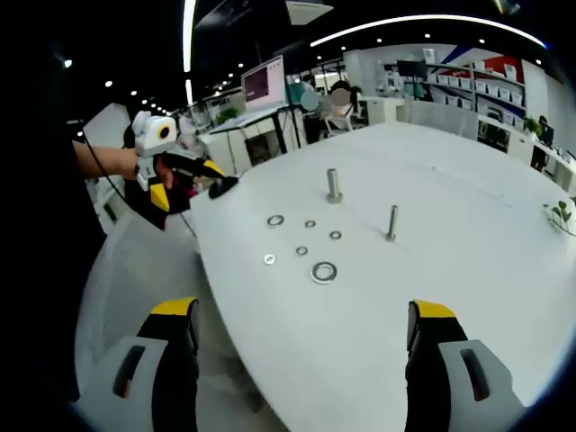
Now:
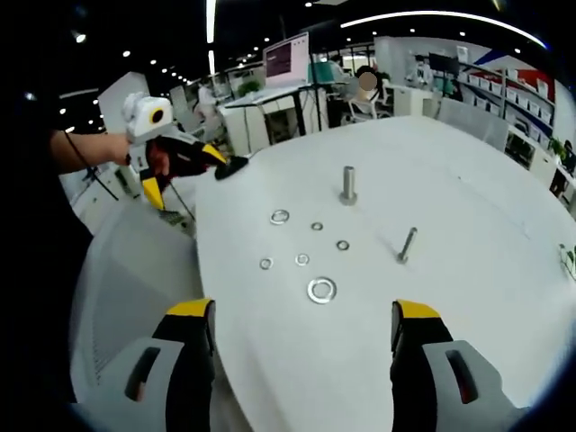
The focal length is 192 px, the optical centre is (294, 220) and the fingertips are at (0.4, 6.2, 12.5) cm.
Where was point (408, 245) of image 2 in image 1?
[392, 222]
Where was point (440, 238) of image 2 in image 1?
[423, 217]
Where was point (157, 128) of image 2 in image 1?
[164, 144]
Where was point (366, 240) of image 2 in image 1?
[356, 229]
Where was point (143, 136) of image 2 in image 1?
[151, 150]
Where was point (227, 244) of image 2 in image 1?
[230, 249]
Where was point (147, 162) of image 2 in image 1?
[154, 172]
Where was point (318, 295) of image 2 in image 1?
[320, 278]
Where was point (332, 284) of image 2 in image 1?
[332, 267]
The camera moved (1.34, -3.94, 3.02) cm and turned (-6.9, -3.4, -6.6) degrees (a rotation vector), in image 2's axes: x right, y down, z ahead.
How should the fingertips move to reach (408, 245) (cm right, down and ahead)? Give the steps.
Match in image 1: (392, 222)
Lens distortion: noticeable, but triangulation still works here
Without the rotation = (392, 222) rotated by (6.9, 3.4, 6.6) degrees = (408, 211)
Parallax in y = 211 - 245 = -34 px
Pixels from centre = 211 - 220 = -9 px
Depth = (focal length · move down - pixels from centre · move ahead) / parallax = (192 · (-3.94) - (-9) · 3.02) / (-34) = (-756.48 - (-27.18)) / (-34) = -729.3 / (-34) = 21.4 cm
Right of the camera ≈ 14.5 cm
Down from the camera ≈ 3.2 cm
From the fingertips = (right, down, depth) - fingertips = (14.5, 3.2, 21.4) - (0.4, 6.2, 12.5) = (14.1, -3.0, 8.9) cm
Between the fingers? no
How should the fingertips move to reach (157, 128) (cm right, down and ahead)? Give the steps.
Match in image 1: (164, 144)
Lens distortion: too large to triangulate
Estimated depth ≈ 17.8 cm
Right of the camera ≈ -17.7 cm
Down from the camera ≈ -11.9 cm
From the fingertips = (right, down, depth) - fingertips = (-17.7, -11.9, 17.8) - (0.4, 6.2, 12.5) = (-18.1, -18.1, 5.3) cm
Between the fingers? no
